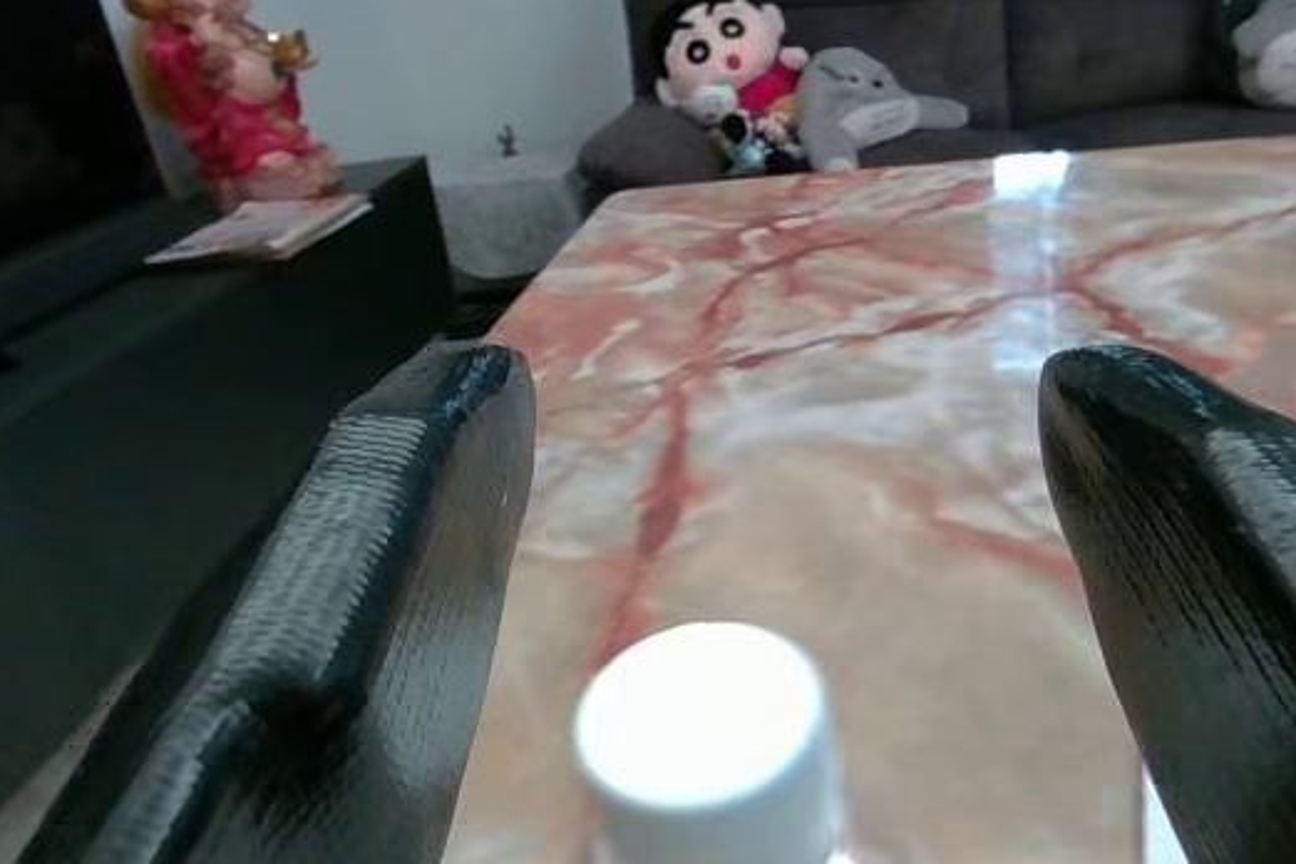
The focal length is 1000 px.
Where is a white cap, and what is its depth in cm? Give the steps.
Location: (706, 746)
Edges: (589, 788), (834, 745)
Size in the image = √((834 − 589)² + (788 − 745)²) = 249 px
Real size ≈ 2.9 cm
Distance = focal length × real size / size in the image = 1000 × 2.9 / 249 = 11.6 cm
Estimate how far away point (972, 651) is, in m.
0.30
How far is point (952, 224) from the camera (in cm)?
68.9
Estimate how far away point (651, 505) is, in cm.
40.5
